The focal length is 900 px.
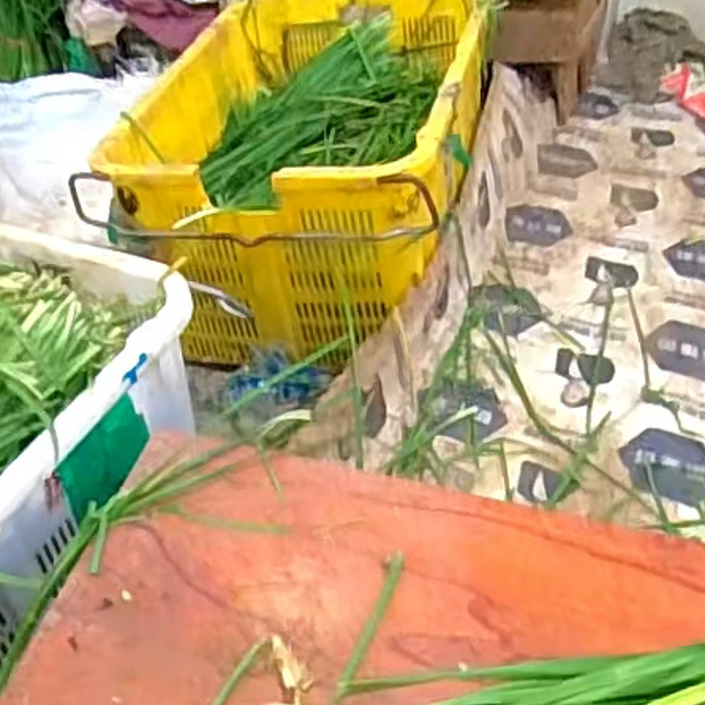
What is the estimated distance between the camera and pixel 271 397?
136.2 centimetres

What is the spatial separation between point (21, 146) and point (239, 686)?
158.4cm

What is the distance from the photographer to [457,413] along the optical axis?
1.304m

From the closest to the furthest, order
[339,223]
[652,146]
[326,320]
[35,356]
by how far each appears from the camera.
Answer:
[35,356] → [339,223] → [326,320] → [652,146]

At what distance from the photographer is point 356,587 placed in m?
0.664

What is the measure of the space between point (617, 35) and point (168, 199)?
1.446m

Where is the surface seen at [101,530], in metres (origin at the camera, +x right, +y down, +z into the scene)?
(-0.193, 0.137, 0.685)

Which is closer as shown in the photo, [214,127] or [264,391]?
[264,391]

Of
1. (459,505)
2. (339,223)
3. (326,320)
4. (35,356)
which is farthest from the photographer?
(326,320)

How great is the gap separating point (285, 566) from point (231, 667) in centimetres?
9.2

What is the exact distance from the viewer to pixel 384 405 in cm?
124.3

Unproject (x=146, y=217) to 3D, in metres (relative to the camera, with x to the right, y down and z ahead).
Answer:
(-0.290, -0.190, 1.268)

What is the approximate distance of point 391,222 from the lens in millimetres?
1185

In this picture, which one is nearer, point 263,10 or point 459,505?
point 459,505

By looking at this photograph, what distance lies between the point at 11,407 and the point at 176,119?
2.551 ft

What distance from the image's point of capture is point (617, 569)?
684mm

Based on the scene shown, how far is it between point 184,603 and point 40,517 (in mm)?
244

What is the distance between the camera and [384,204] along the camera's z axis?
45.75 inches

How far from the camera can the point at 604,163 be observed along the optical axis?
1.908 m

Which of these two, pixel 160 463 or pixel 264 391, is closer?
pixel 160 463

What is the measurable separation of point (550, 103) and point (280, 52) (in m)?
0.608

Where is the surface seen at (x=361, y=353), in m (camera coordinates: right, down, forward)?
(0.011, 0.001, 1.176)

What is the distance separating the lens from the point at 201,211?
1.229 m
